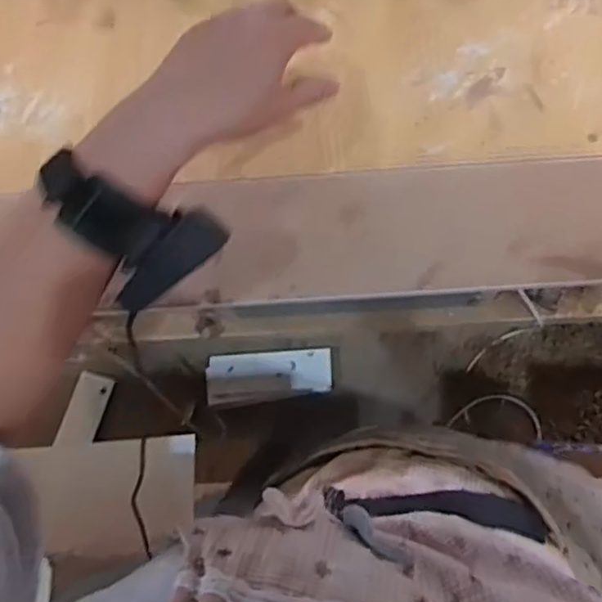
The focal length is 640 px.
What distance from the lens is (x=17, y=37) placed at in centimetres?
56.4

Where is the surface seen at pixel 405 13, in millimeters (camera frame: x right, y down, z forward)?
(89, -246, 515)

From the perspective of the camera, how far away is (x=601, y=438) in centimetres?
146.4

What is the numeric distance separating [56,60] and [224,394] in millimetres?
1095

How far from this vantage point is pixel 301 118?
1.666 feet

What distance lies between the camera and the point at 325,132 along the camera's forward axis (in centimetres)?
50.5

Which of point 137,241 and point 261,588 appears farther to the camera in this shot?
point 137,241

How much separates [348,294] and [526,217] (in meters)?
0.15

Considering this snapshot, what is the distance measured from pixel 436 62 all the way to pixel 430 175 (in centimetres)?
10.1

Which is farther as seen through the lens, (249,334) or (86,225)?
(249,334)

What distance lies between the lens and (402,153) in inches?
19.45

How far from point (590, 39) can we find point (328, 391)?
3.742 feet

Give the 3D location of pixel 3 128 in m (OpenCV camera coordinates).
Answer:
(-0.245, -0.148, 0.553)

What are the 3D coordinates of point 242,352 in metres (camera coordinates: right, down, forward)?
(-0.129, 0.111, 1.561)

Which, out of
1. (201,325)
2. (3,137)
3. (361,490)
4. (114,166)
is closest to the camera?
(114,166)

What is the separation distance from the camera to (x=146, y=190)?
351 millimetres

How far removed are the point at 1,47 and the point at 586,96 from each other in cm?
49.7

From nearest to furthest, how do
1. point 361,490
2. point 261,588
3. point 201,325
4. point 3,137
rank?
1. point 261,588
2. point 361,490
3. point 3,137
4. point 201,325

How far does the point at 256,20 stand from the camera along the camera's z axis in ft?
1.21

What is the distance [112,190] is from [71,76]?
0.26 meters

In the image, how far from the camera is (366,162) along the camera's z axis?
49.9 centimetres

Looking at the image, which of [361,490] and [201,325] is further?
[201,325]

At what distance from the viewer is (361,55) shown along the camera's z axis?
1.671 feet
